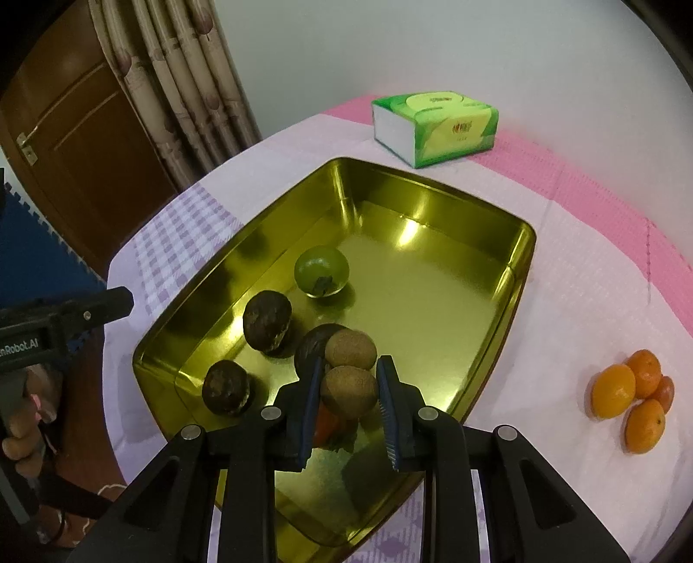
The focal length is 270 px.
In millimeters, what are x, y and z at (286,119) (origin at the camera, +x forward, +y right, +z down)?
(739, -203, -580)

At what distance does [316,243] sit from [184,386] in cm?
15.8

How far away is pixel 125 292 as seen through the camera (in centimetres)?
12.0

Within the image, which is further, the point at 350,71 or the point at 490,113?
the point at 350,71

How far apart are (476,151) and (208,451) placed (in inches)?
14.51

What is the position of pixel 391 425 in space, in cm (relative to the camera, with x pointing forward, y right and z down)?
(7.7, 1.4, 4.2)

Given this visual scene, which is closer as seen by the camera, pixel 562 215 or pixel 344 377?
pixel 344 377

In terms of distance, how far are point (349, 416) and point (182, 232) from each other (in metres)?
0.29

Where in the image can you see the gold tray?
(521, 278)

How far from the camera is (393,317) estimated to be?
175 millimetres

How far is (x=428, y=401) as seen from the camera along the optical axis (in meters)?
0.14

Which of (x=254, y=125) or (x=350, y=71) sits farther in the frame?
(x=254, y=125)

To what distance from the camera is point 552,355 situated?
0.463 ft

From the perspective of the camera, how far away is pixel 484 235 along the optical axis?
0.576ft

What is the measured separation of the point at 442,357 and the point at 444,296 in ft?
0.14

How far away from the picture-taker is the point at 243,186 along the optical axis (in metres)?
0.30

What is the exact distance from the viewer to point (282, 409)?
78mm

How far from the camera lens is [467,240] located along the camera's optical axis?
19.2cm
